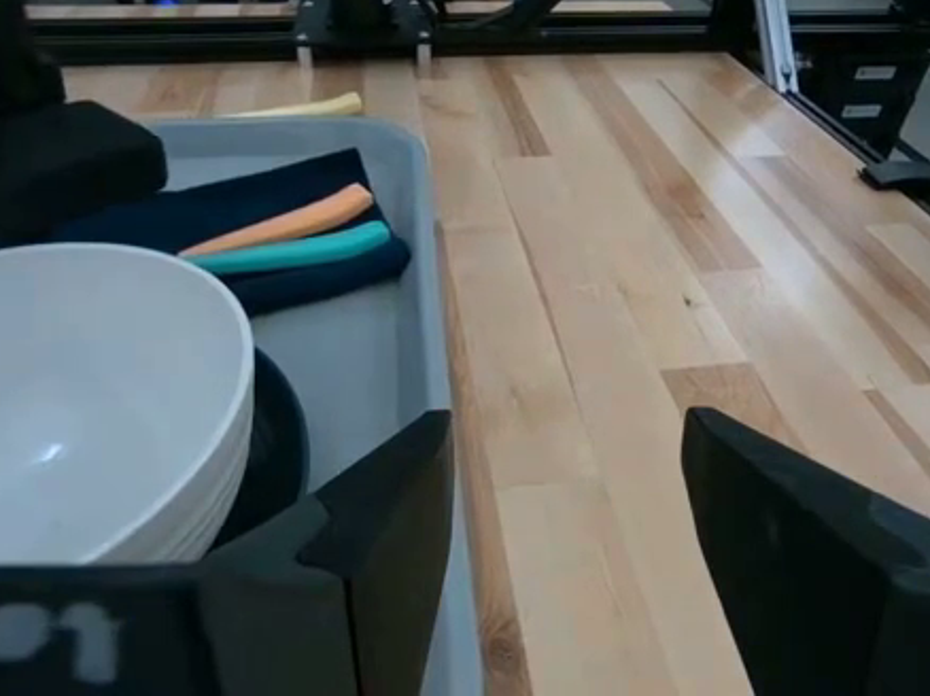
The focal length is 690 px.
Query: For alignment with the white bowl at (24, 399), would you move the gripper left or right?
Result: left
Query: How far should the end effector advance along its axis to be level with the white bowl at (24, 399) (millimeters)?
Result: 120 millimeters
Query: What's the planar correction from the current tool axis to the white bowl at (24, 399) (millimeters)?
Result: left 183 millimeters and down 52 millimeters
